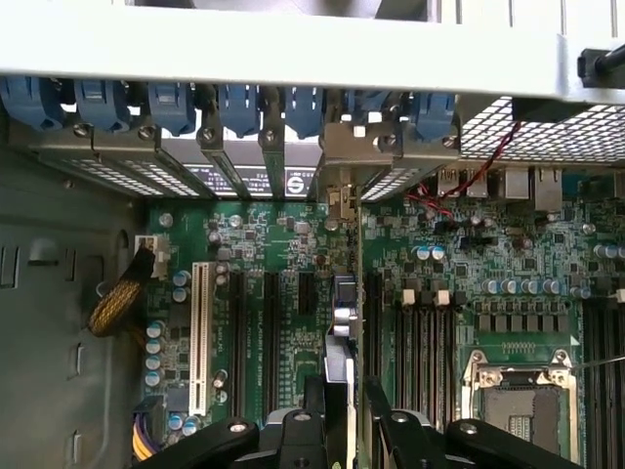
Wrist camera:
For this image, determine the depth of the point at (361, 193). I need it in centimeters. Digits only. 21
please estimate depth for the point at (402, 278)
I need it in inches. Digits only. 9
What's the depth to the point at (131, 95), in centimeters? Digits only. 12
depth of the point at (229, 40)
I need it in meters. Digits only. 0.09
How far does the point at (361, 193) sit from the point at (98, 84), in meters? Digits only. 0.13
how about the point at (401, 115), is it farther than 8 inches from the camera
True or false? false
